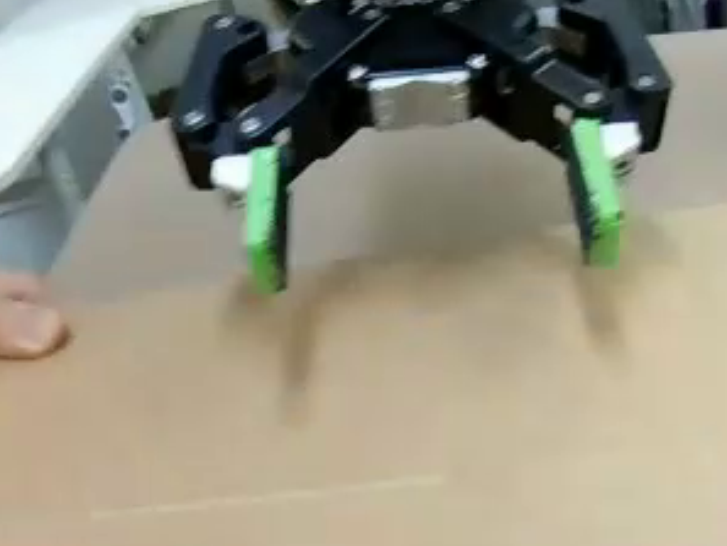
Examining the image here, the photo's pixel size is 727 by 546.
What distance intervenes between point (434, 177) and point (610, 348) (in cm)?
33.7

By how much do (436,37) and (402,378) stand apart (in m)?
0.109

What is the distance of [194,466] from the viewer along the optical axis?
243 millimetres

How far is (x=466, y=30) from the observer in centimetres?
27.5

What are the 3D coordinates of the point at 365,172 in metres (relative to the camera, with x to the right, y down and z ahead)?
(0.002, -0.068, 0.601)

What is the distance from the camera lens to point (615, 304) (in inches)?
10.46

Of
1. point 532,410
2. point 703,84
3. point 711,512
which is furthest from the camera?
point 703,84

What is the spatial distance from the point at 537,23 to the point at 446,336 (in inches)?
4.23

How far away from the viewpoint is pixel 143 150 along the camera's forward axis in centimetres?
73.4

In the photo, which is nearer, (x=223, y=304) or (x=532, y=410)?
(x=532, y=410)

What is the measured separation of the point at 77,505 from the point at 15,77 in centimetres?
99.3

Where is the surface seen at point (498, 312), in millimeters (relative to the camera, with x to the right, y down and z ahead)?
(42, 12, 276)

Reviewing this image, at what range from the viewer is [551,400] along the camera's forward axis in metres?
0.237

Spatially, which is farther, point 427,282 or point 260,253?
point 427,282

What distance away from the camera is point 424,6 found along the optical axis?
28.7 centimetres

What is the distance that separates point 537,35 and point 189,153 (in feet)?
0.387

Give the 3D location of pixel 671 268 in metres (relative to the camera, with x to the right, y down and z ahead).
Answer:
(0.099, -0.003, 0.275)

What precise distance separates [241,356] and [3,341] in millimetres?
99

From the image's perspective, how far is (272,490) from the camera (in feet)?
0.753

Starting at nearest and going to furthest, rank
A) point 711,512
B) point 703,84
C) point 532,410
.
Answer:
point 711,512, point 532,410, point 703,84

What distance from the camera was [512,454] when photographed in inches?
8.79

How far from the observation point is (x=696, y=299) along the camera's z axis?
0.258 m

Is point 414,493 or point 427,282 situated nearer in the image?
point 414,493
